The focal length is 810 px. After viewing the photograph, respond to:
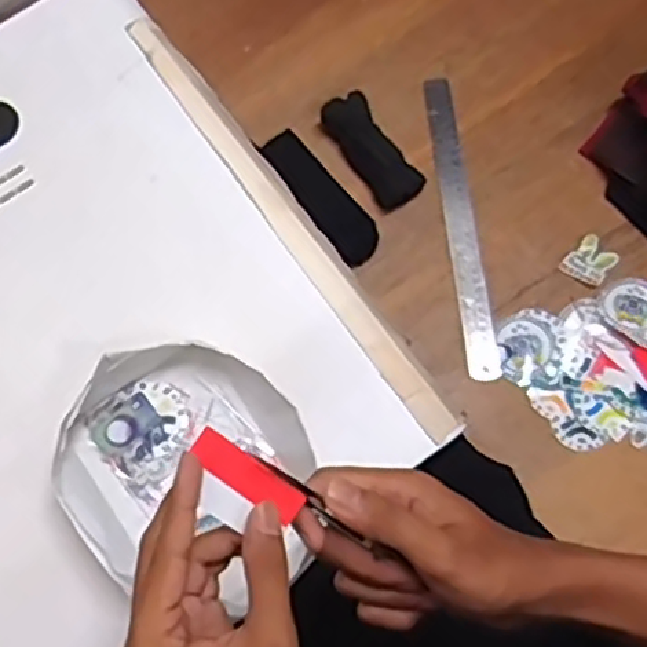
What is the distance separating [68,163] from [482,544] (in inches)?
17.64

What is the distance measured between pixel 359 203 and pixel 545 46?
0.27 metres

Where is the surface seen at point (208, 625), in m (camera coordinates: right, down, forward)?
(-0.057, 0.151, 0.391)

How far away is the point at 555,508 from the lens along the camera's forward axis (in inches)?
28.96

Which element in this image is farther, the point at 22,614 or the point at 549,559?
the point at 22,614

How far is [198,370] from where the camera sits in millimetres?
592

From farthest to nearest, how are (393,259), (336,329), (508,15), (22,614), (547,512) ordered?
(508,15)
(393,259)
(547,512)
(336,329)
(22,614)

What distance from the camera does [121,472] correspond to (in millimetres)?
567

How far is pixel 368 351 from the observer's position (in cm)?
61.7

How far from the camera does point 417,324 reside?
0.80 meters

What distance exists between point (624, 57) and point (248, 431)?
2.018ft

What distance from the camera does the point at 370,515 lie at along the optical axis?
38.9 centimetres

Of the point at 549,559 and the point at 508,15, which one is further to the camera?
the point at 508,15

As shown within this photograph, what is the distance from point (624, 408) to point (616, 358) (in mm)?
48

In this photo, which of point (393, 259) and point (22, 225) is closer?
point (22, 225)

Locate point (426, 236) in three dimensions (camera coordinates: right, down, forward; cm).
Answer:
(10.0, -8.5, 82.9)

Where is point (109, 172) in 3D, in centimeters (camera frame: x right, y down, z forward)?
(-17.2, -11.9, 64.9)

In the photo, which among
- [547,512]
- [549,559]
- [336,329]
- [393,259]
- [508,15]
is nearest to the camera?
[549,559]

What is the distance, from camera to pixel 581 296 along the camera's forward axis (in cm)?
80.9

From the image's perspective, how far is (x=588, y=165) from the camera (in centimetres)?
85.3

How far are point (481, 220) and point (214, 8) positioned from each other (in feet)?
1.25

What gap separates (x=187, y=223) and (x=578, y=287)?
1.308 feet

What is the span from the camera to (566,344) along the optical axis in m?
0.80
